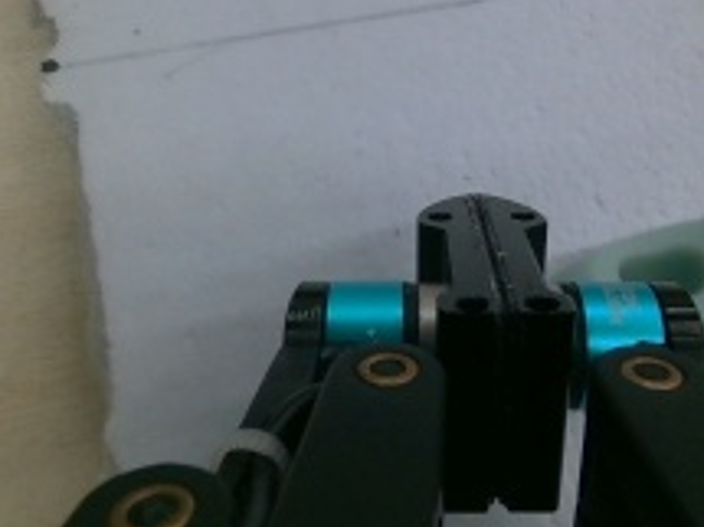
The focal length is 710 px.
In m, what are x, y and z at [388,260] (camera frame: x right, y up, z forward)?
(0.006, 0.001, 0.116)

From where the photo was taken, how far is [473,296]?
7.5cm

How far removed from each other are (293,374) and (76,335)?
5.7 cm

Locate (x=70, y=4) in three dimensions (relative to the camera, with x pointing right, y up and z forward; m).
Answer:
(-0.050, 0.046, 0.127)

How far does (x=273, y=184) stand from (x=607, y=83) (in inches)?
2.72

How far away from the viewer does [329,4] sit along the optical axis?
13.4 centimetres

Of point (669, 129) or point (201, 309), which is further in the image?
point (669, 129)

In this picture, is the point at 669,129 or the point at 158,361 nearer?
the point at 158,361

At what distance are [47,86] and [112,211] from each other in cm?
2.6

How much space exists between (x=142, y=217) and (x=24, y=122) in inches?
1.35

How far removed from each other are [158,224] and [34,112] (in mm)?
37

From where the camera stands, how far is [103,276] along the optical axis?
10.9 centimetres

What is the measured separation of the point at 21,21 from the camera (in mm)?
135

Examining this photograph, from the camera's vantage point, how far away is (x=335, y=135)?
0.403ft

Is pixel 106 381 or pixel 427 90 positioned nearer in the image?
pixel 106 381

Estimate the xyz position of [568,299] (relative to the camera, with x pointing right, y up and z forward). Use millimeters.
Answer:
(23, -4, 74)

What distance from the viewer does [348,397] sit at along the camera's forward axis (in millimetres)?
64

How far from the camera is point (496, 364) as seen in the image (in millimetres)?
74

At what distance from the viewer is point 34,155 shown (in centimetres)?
12.6

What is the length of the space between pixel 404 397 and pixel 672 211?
3.32 inches

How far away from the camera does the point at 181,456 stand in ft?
0.33
